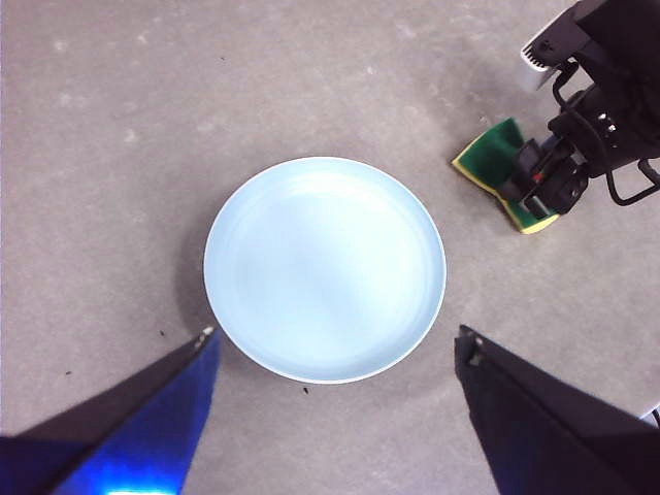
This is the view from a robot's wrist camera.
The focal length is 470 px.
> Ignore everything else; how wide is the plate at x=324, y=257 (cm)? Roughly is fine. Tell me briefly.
The plate at x=324, y=257 measures 20 centimeters across.
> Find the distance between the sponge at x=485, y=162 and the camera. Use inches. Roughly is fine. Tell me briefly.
The camera sees the sponge at x=485, y=162 at a depth of 17 inches.
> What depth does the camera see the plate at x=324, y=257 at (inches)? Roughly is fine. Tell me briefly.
From the viewpoint of this photo, the plate at x=324, y=257 is 16 inches away.
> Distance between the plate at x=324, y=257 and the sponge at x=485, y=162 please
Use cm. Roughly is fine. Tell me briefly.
The distance from the plate at x=324, y=257 to the sponge at x=485, y=162 is 18 centimeters.
